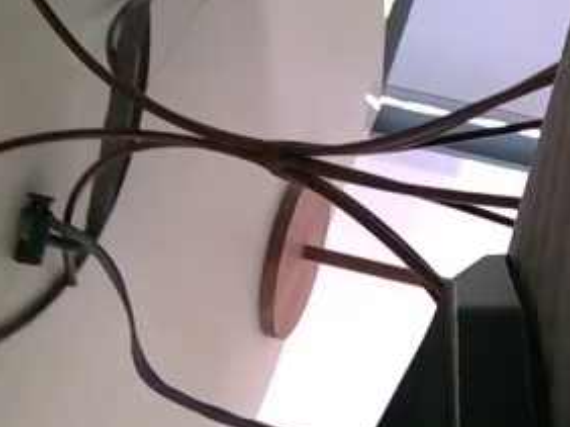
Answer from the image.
Query: How far back from the lens is the spot at (552, 284)?
Result: 7 cm, roughly.
Query: How far back from the lens is the spot at (502, 280)?
Result: 8 cm, roughly.
Query: How far back from the lens is the spot at (144, 51)?
Result: 31 cm, roughly.
